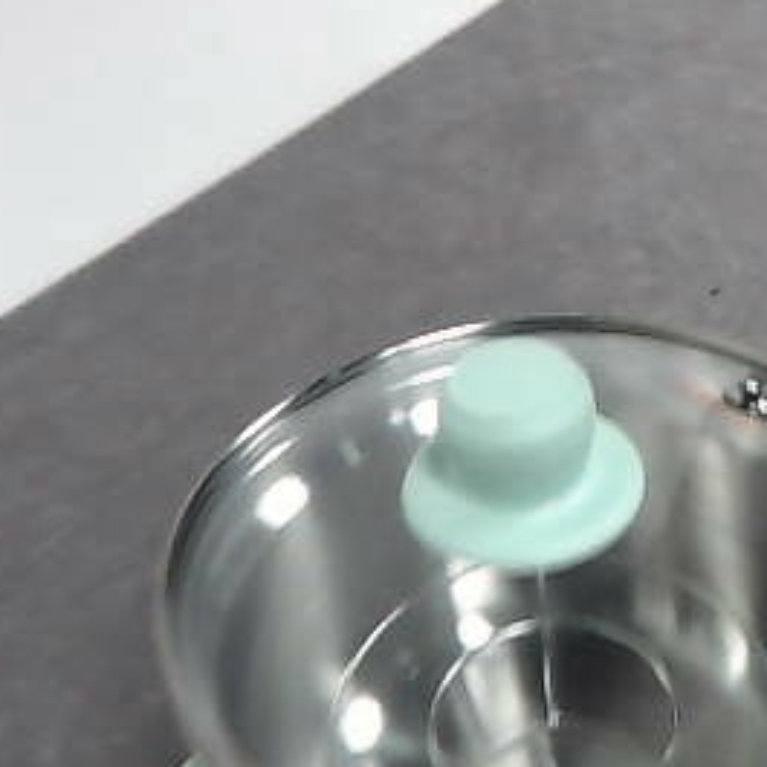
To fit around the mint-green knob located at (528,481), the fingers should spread 1.7 in.
